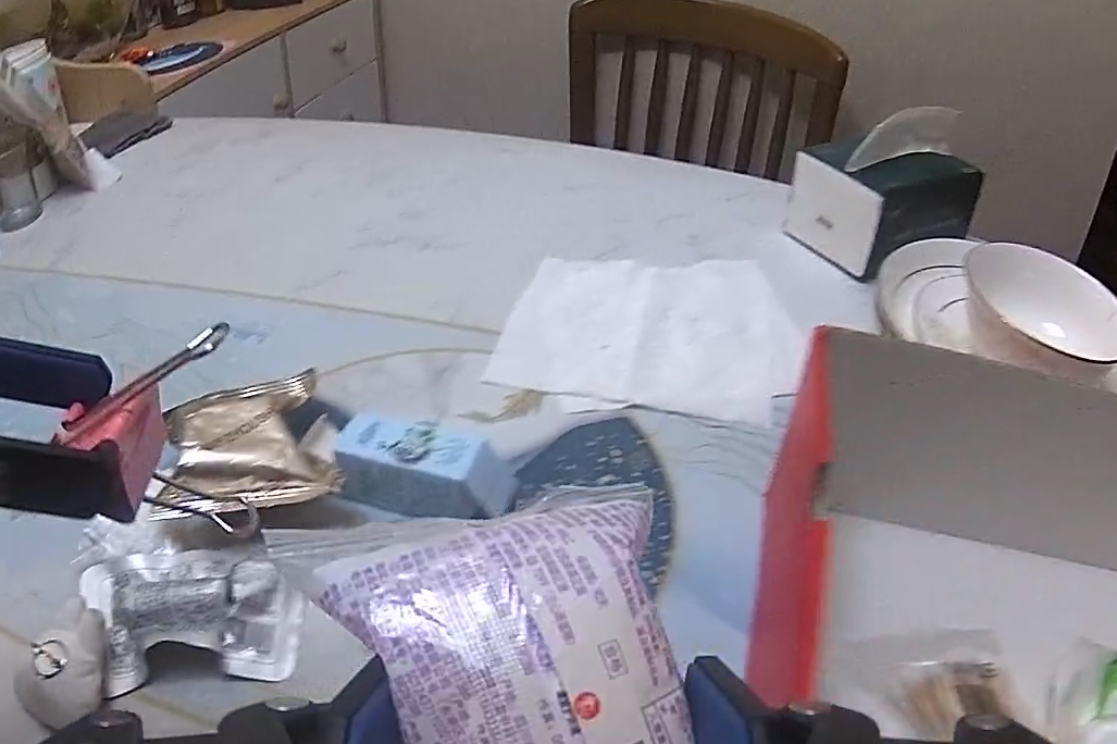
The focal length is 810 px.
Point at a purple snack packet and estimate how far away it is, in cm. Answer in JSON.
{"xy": [526, 664], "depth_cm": 13.1}
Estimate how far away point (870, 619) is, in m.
0.35
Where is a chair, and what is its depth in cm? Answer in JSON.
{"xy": [706, 75], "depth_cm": 119.1}
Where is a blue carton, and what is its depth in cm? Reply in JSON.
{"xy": [422, 460], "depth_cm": 37.7}
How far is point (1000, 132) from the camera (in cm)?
110.3
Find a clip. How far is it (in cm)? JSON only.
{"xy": [112, 438], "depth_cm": 18.4}
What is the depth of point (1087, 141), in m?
1.05
